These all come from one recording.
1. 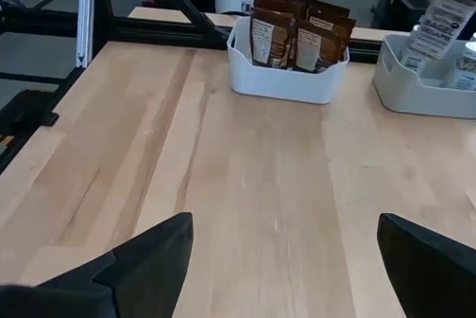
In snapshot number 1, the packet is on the right.
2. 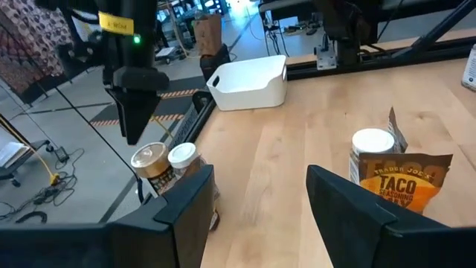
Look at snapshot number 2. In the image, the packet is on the right.
